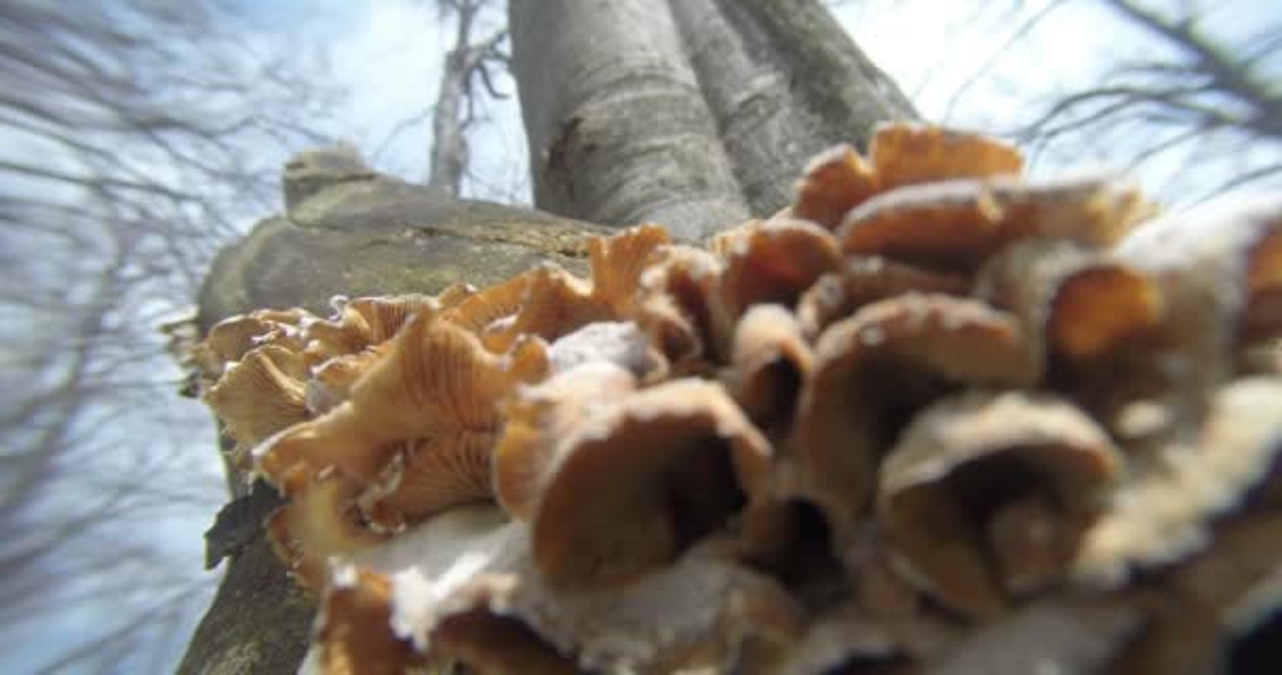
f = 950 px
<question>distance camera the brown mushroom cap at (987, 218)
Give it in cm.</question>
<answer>9.3 centimeters</answer>
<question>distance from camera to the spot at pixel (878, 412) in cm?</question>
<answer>9.5 centimeters</answer>
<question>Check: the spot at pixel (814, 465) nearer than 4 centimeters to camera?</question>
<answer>no</answer>
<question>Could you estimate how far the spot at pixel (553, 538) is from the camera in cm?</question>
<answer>9.6 centimeters</answer>
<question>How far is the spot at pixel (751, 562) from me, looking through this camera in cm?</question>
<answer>9.5 centimeters</answer>
